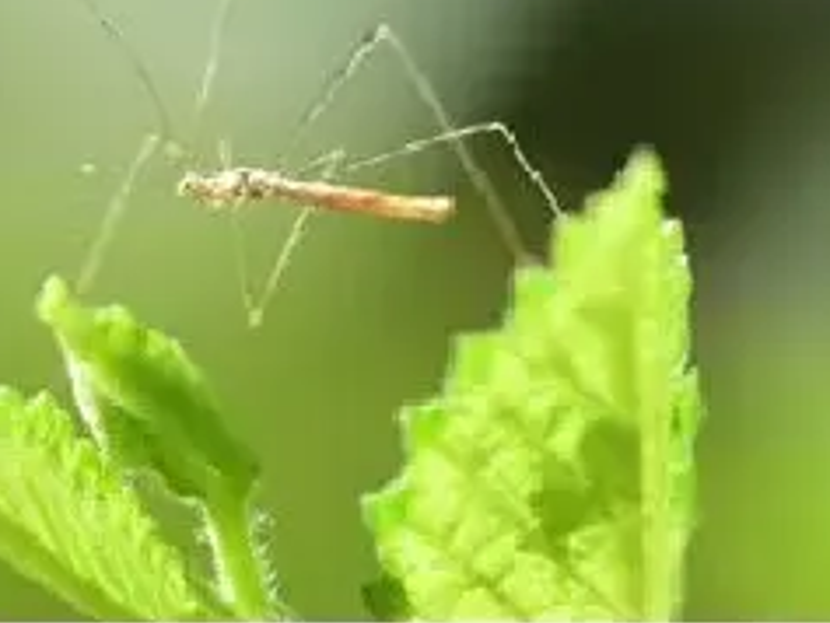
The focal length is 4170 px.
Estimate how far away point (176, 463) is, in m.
0.16
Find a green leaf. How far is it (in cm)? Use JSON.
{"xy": [558, 435], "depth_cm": 15.6}
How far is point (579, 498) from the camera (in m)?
0.16
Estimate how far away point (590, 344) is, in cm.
15.3
